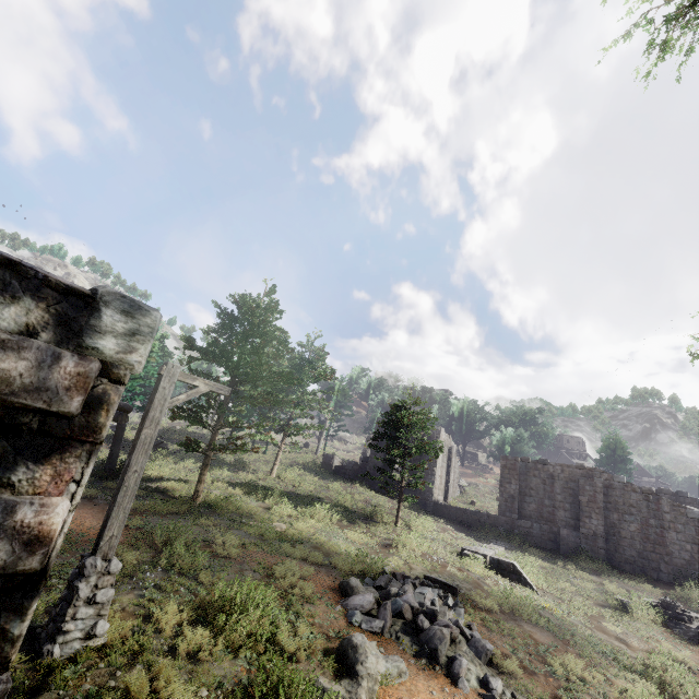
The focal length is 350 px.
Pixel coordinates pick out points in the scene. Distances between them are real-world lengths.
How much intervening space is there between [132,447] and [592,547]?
89.7 ft

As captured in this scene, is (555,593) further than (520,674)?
Yes

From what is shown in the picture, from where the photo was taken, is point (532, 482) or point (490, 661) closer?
point (490, 661)

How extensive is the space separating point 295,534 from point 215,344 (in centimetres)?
856

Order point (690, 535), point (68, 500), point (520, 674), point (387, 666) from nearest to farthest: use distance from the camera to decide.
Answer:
point (68, 500)
point (387, 666)
point (520, 674)
point (690, 535)

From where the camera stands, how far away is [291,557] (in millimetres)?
11453

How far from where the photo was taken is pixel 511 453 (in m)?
52.4

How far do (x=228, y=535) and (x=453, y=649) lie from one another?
712 centimetres

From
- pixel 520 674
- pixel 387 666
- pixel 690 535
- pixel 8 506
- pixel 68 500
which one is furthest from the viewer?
pixel 690 535

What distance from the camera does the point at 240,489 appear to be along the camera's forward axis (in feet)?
63.2

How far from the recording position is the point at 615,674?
10.0 metres

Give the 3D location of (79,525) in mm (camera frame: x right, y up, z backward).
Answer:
(-8073, -5268, -10438)

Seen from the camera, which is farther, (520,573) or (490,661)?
(520,573)

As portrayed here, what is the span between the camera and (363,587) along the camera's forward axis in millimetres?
10406

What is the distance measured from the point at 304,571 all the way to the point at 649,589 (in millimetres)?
20569

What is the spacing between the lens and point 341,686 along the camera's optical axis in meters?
6.06

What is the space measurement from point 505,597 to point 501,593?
14.9 inches

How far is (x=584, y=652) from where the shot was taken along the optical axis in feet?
34.8

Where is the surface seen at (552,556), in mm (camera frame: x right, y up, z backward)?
(12916, -13195, -22281)

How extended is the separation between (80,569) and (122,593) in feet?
7.22

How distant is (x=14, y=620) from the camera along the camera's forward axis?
6.36 ft

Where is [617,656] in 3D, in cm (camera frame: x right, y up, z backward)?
(861, -988, -1123)

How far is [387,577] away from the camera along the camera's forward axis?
1177cm
